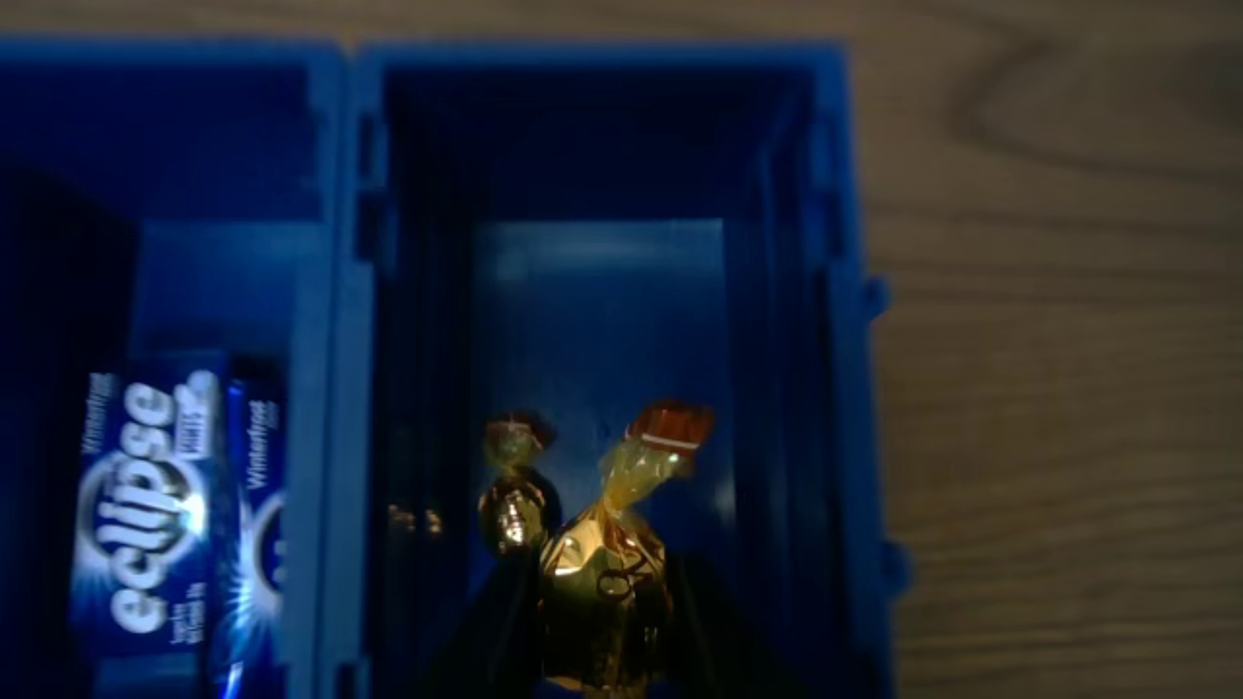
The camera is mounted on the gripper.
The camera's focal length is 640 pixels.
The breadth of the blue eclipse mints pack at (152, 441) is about 33mm.
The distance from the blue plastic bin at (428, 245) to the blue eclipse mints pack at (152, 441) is 89mm.
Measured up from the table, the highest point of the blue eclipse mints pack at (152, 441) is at 28mm.
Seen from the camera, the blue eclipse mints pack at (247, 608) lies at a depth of 155mm.
